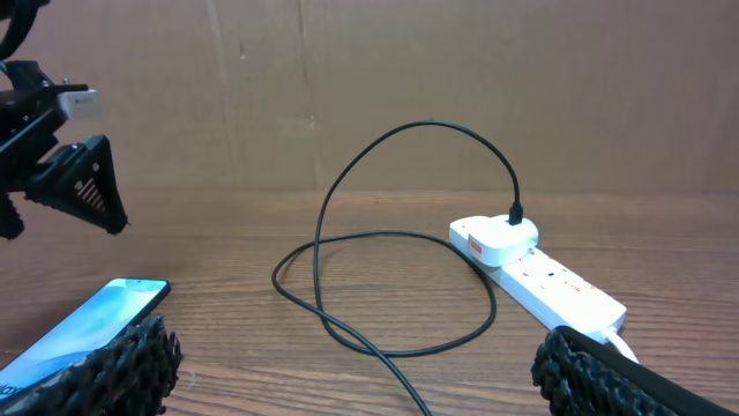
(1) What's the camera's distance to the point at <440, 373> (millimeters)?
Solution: about 302 mm
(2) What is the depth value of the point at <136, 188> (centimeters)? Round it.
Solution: about 70 cm
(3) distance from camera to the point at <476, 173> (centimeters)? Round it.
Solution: about 61 cm
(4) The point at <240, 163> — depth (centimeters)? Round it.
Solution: about 66 cm
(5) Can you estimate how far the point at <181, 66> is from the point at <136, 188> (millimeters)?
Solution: about 259 mm
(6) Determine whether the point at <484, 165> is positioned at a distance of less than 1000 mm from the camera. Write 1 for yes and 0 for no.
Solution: 1
